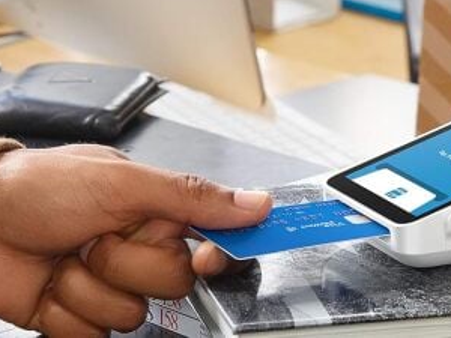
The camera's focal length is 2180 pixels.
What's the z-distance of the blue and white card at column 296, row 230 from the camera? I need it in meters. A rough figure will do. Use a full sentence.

The distance between the lens and the blue and white card at column 296, row 230 is 1.0 meters.

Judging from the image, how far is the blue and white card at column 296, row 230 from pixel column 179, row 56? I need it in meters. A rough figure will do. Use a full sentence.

The estimated distance from pixel column 179, row 56 to the blue and white card at column 296, row 230 is 0.4 meters.

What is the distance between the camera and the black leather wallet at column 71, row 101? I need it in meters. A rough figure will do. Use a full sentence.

The black leather wallet at column 71, row 101 lies at roughly 1.2 meters from the camera.

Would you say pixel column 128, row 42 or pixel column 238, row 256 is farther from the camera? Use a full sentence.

Depth comparison of pixel column 128, row 42 and pixel column 238, row 256: the farther is pixel column 128, row 42.

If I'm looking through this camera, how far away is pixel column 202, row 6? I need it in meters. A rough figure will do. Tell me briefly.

The scene depth at pixel column 202, row 6 is 1.3 meters.

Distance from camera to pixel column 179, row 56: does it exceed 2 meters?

no

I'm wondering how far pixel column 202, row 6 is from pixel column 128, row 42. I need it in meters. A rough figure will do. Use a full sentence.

Pixel column 128, row 42 and pixel column 202, row 6 are 0.1 meters apart.

